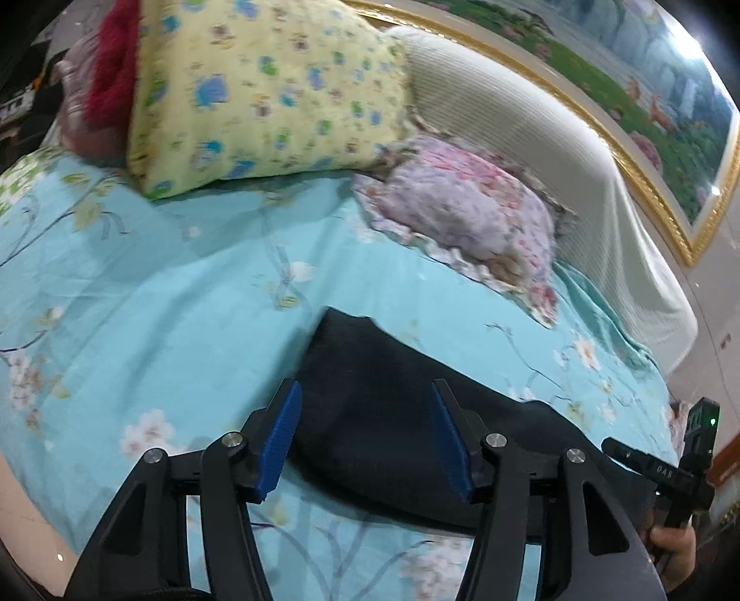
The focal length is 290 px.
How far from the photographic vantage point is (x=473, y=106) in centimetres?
43.6

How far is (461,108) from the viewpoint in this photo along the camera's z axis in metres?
0.45

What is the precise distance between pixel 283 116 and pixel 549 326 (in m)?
0.56

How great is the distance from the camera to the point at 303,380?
6.58 inches

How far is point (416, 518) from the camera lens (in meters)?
0.16

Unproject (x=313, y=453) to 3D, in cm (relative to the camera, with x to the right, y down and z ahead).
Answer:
(-2.9, 8.0, 14.6)

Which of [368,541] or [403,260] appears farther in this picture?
[403,260]

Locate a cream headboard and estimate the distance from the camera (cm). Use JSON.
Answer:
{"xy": [555, 138], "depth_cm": 41.4}

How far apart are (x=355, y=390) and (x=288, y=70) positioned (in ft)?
1.07

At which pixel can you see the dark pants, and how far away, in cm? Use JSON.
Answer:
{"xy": [379, 397], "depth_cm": 18.8}

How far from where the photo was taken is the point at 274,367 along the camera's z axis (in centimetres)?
20.3

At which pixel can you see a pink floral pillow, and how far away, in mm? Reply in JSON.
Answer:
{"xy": [462, 213], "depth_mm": 433}

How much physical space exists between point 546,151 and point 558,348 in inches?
15.89

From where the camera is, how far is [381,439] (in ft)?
0.55

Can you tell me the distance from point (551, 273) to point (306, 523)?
66.1 cm

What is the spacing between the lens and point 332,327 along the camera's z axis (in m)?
0.20

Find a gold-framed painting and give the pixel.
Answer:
(624, 83)

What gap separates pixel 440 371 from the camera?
0.23 meters

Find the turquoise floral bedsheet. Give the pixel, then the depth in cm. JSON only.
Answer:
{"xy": [162, 287], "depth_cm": 17.6}

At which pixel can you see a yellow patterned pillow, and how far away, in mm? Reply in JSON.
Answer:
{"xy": [259, 93], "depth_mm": 203}

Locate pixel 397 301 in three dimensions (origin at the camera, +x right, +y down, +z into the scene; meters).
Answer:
(0.037, -0.011, 0.321)

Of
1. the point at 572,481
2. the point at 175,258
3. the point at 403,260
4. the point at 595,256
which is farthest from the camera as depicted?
the point at 595,256

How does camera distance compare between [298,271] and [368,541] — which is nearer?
[368,541]
